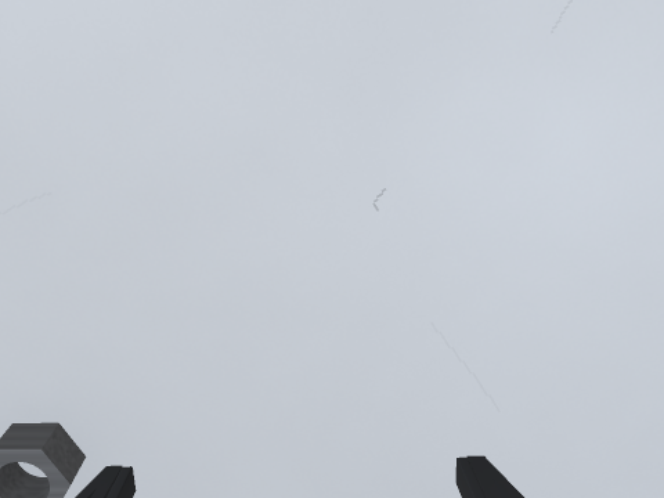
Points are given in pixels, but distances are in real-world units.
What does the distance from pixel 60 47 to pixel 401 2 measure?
68 mm

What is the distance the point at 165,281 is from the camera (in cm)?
11.8

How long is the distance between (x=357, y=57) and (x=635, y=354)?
0.095 metres

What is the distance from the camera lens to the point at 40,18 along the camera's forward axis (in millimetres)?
101

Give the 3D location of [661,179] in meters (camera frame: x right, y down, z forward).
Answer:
(0.070, -0.015, 0.121)

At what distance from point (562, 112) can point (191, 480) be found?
0.398 ft

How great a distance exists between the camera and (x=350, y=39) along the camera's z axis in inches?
4.21

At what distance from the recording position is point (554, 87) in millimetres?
113

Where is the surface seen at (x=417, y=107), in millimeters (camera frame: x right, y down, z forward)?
(17, -29, 112)

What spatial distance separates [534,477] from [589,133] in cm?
8.6

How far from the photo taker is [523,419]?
0.446ft

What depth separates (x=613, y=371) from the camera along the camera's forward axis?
0.439 ft

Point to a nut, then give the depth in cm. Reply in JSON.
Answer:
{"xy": [35, 450], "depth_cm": 11.6}

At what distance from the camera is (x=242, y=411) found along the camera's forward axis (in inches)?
5.08

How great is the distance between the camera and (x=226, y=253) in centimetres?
11.7
